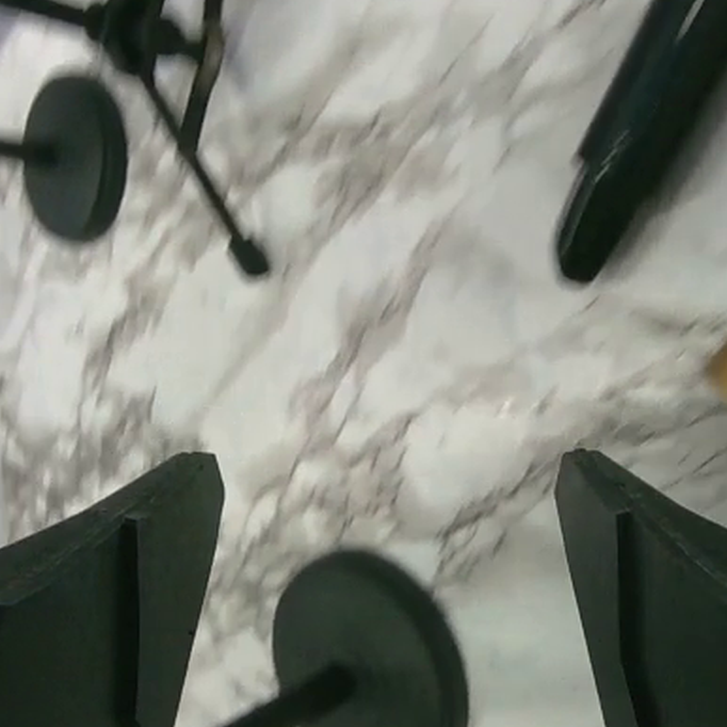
Is a left pan the correct fix for the tripod stand at (x=127, y=23) being off-centre?
=> Yes
Which half of the photo could you skip when looking for the black round-base stand at (x=78, y=185), right or left?
=> Right
For someone facing the lens head-on, which arm, left or right, could reach the black round-base stand at (x=78, y=185) without crossing their body?
=> Right
